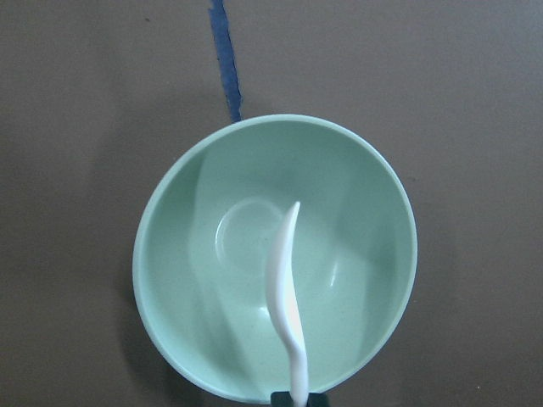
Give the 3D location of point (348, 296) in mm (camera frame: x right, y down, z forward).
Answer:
(43, 51, 220)

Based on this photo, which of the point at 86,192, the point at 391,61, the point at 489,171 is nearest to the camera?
the point at 86,192

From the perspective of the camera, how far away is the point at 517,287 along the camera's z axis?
28.7 cm

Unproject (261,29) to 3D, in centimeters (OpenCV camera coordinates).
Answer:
(-0.6, -10.0, 22.4)

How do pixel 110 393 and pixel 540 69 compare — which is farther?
pixel 540 69

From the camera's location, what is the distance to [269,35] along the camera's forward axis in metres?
0.23

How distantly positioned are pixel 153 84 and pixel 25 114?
6.5 cm

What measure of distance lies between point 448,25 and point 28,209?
0.888 feet

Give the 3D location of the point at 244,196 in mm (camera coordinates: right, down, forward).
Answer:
(-15, -5, 221)

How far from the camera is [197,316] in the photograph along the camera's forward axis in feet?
0.68

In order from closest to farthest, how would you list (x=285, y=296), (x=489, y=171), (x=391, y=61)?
(x=285, y=296) → (x=391, y=61) → (x=489, y=171)

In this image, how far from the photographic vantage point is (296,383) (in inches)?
6.14

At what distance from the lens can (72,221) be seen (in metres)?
0.21

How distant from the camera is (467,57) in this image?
0.26 metres

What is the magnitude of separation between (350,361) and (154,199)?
0.13m

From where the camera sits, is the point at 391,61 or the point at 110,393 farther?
the point at 391,61

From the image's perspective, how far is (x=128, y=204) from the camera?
21.5cm

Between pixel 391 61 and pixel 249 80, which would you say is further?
pixel 391 61

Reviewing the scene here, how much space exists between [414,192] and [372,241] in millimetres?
66

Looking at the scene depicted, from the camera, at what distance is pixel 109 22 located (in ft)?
0.67

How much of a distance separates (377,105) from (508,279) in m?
0.16

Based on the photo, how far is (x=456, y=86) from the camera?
0.26m

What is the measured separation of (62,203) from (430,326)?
24.3cm
